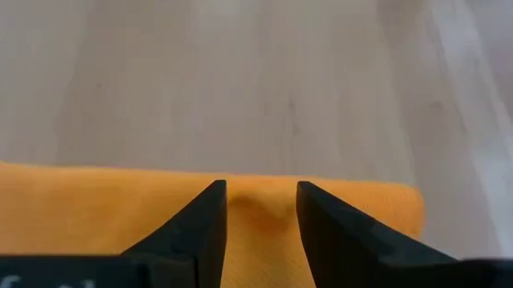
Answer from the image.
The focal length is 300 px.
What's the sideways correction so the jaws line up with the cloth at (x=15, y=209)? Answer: 9.0 cm left
